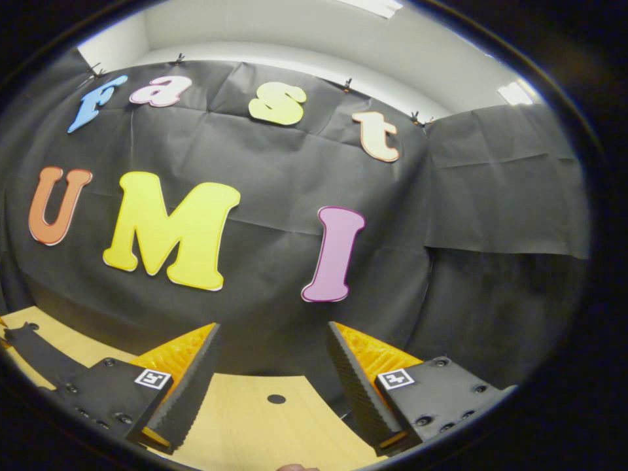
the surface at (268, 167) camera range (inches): 23.1
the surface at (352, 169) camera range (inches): 27.5
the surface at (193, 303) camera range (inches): 17.7
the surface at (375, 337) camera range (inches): 27.0
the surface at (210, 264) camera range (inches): 19.0
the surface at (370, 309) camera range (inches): 27.1
